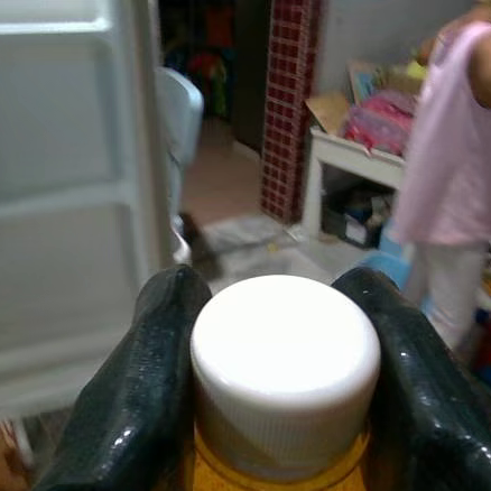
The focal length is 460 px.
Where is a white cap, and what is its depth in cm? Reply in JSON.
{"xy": [286, 350], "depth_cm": 6.5}
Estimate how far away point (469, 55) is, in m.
0.755
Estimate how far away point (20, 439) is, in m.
0.880
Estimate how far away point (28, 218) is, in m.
0.577
